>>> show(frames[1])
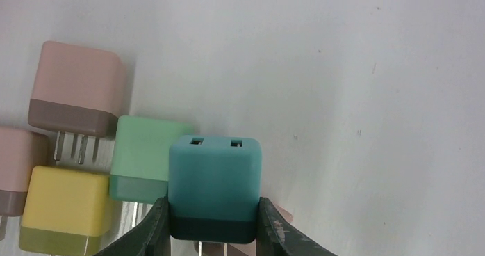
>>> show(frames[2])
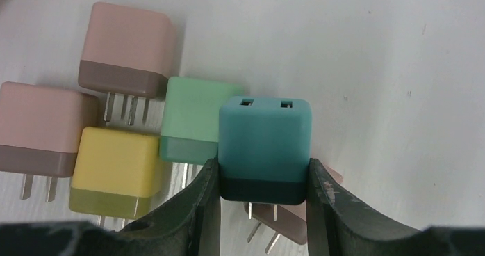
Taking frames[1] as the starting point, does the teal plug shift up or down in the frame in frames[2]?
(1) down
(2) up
(2)
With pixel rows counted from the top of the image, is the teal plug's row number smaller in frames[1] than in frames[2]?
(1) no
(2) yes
(1)
